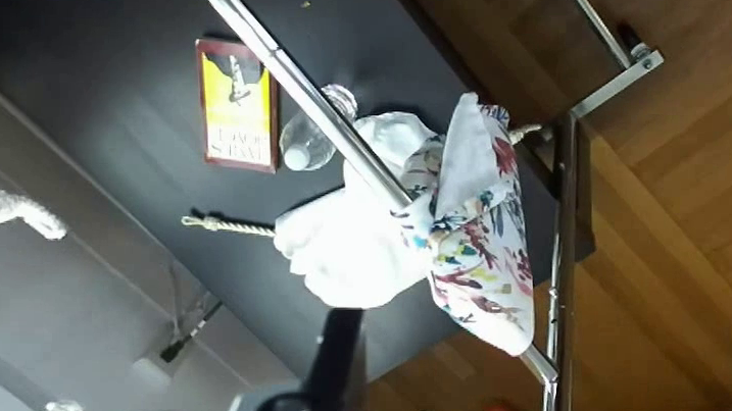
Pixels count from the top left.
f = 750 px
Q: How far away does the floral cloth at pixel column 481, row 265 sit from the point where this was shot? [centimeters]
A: Estimated at 64.3 cm.
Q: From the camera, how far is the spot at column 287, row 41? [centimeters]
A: Estimated at 102.8 cm.
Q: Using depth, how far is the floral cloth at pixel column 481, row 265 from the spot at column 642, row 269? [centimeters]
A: Roughly 107.0 cm in a straight line.
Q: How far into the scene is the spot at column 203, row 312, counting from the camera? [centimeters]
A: About 163.2 cm.
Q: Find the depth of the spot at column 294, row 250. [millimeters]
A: That's 1134 mm.
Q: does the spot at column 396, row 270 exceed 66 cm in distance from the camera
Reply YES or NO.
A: YES
